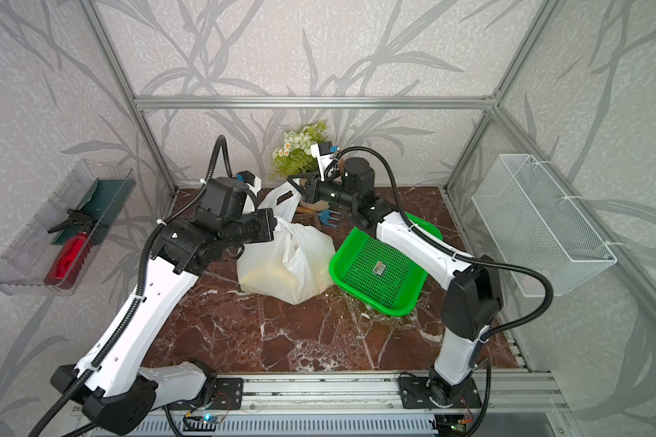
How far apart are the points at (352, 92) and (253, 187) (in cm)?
57.2
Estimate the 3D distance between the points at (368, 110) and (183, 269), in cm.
84.3
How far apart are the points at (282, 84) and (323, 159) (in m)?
0.394
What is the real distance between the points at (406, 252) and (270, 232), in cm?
27.1
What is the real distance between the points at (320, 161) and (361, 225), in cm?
18.5
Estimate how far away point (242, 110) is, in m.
1.008
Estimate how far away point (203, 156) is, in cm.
115.2
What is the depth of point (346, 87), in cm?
94.9
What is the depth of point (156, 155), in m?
1.098
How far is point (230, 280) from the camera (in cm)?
95.9
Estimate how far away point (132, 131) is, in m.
0.986
